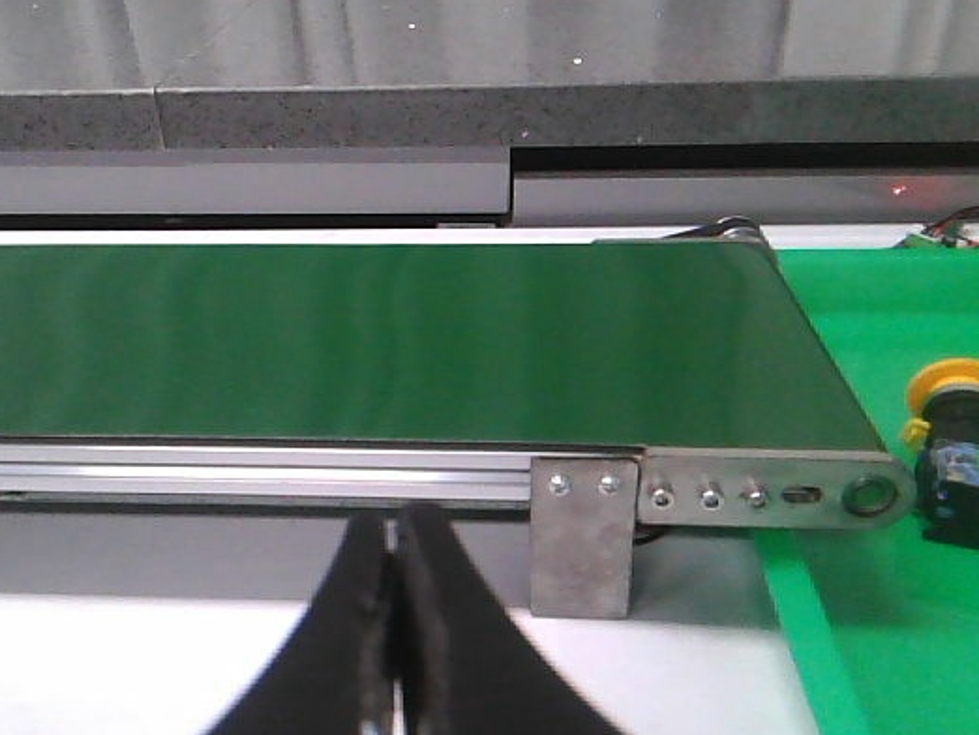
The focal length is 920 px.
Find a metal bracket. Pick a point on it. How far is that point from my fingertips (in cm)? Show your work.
Where the fingertips would meet: at (411, 580), depth: about 11.7 cm
Metal bracket: at (582, 539), depth: about 30.5 cm
Ahead = object depth - fingertip depth = 30.5 - 11.7 = 18.8 cm
Right of the fingertips: about 6.1 cm
Down from the fingertips: about 3.8 cm
Total distance = sqrt(ahead^2 + right^2 + down^2) = sqrt(18.8^2 + 6.1^2 + 3.8^2) = 20.1 cm
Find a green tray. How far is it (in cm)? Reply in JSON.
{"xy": [863, 647], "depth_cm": 30.5}
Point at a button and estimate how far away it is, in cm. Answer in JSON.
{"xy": [953, 445], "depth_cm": 34.5}
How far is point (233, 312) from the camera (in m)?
0.380
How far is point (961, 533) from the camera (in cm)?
33.7
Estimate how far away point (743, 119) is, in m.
0.547
